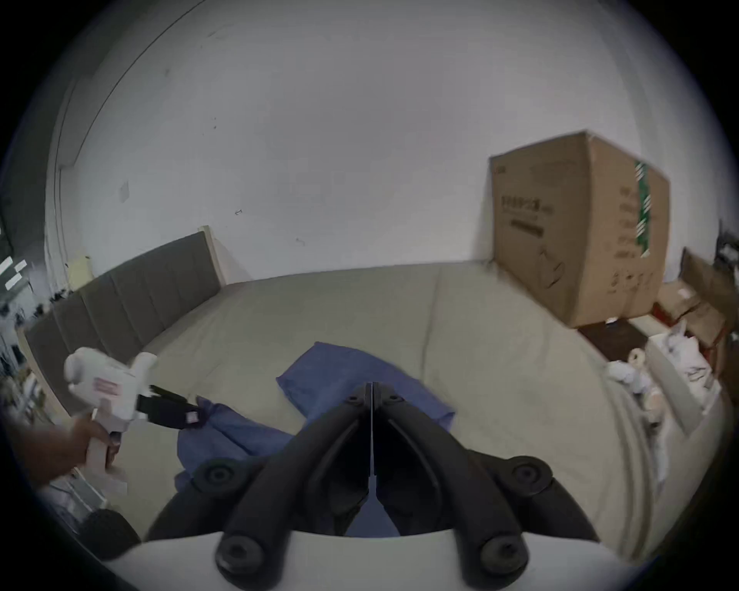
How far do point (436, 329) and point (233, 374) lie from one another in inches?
19.52

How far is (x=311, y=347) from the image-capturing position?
1.636ft

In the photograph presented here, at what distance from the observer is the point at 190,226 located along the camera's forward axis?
1.04 meters

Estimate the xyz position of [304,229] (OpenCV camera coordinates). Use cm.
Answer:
(-31.4, -32.2, 100.1)

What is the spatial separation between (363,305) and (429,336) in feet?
0.81

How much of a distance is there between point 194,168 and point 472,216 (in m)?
1.57

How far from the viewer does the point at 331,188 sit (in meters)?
0.91

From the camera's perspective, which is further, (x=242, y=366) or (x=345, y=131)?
(x=345, y=131)

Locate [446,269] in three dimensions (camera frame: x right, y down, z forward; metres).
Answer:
(0.323, -0.111, 0.879)

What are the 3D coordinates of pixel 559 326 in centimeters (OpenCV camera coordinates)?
(49.0, 8.0, 42.0)

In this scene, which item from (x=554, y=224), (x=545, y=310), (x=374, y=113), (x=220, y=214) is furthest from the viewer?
(x=220, y=214)

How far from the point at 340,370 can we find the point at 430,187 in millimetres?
835

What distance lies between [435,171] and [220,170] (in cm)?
111.4

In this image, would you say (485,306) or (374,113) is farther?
(374,113)

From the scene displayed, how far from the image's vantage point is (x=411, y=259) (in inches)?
39.73

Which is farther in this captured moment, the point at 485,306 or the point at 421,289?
the point at 421,289

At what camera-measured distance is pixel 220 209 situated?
0.99 meters

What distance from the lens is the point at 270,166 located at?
876 millimetres

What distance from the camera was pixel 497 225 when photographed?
847 millimetres

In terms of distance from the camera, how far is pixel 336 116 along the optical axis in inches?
29.83

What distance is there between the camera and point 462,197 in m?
0.86

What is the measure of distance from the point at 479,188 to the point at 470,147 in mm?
193

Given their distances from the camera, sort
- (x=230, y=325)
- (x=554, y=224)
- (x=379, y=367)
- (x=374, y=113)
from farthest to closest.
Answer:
(x=374, y=113) → (x=230, y=325) → (x=554, y=224) → (x=379, y=367)
